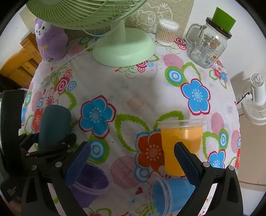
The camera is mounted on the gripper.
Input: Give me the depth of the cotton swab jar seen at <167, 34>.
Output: 8.0 in
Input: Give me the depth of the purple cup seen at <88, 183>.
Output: 5.8 in
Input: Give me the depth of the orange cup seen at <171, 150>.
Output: 5.1 in
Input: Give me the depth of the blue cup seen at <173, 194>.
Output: 3.7 in
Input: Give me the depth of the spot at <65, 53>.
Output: 9.6 in
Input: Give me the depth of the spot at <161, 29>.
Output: 7.7 in
